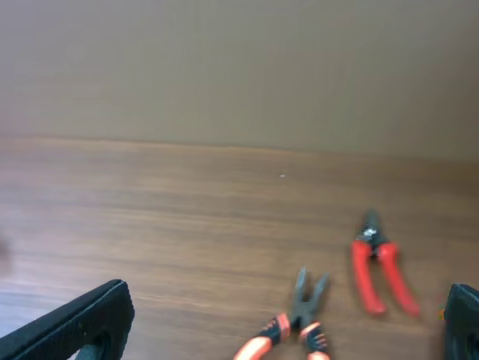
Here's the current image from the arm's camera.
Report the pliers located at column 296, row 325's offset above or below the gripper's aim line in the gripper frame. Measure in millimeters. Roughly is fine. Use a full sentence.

To bring the jaws onto the pliers located at column 296, row 325 vertically in the wrist view, the gripper should travel 173 mm down.

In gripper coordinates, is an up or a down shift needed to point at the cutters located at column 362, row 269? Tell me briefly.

It's down.

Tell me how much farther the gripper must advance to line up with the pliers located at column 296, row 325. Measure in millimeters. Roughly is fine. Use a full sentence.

The approach-axis offset between the TCP and the pliers located at column 296, row 325 is 142 mm.

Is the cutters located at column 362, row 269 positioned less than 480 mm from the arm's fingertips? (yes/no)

yes

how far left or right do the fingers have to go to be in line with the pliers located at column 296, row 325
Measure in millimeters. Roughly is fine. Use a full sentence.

The lateral shift required before the jaws line up with the pliers located at column 296, row 325 is 7 mm to the right.

